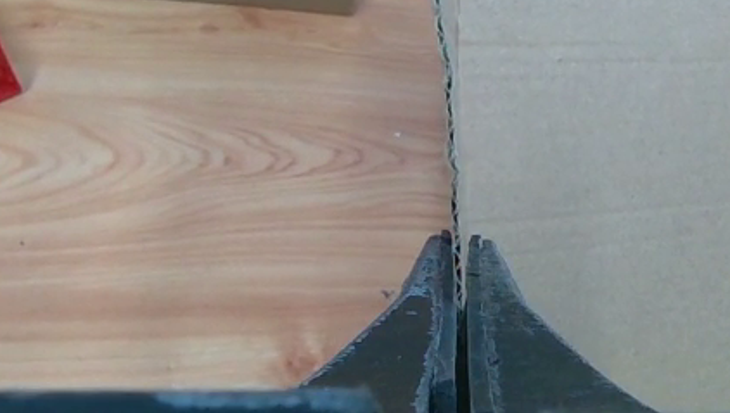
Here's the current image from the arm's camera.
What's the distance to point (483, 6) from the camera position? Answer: 157 millimetres from the camera.
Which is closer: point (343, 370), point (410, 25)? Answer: Point (343, 370) is nearer.
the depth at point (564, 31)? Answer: Close to 163 millimetres.
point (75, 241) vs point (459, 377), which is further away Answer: The farther one is point (75, 241).
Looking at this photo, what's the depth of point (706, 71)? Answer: Depth: 175 millimetres.
